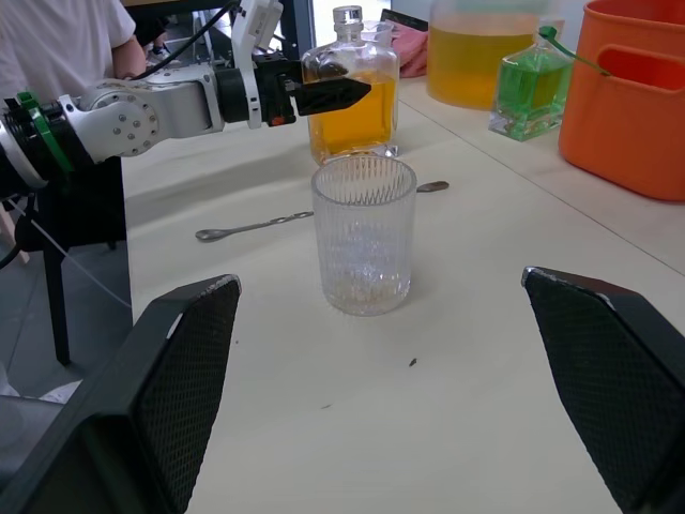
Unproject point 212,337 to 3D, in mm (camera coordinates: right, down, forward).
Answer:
(-26, 17, 85)

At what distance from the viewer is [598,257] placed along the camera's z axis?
33.5 cm

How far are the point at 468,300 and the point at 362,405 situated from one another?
0.11 metres

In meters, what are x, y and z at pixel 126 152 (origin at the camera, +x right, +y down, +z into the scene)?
(-0.185, -0.087, 0.361)

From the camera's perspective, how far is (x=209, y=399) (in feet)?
0.27

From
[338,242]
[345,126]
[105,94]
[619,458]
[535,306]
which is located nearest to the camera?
[619,458]

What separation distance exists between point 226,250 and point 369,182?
0.15 m

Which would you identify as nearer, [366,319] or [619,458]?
[619,458]

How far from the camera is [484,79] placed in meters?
0.56

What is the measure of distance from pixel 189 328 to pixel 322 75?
372 mm

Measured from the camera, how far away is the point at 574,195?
1.336 feet

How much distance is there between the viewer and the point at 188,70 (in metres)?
0.38

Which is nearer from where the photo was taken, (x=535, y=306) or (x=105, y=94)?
(x=535, y=306)

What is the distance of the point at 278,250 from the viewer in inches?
14.27

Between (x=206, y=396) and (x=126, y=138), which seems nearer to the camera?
(x=206, y=396)

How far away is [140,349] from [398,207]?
0.662 ft

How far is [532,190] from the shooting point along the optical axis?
16.48 inches

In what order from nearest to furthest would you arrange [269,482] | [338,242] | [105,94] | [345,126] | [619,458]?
[619,458], [269,482], [338,242], [105,94], [345,126]

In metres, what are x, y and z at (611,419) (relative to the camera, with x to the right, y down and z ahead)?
(0.047, 0.029, 0.071)

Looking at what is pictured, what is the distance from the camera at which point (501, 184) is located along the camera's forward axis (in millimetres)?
431

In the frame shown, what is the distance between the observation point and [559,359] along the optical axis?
0.291 ft

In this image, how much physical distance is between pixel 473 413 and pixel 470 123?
16.74 inches

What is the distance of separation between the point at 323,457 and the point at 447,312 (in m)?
0.13
